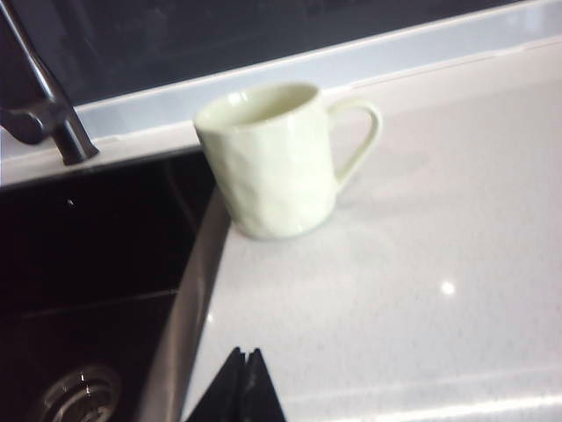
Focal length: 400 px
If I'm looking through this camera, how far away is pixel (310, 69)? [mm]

550mm

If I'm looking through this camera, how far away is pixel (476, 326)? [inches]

7.7in

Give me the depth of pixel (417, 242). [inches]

10.1in

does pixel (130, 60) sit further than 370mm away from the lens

Yes

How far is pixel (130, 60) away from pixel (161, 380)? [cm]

49.4cm

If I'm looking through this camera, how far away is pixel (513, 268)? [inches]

8.7in

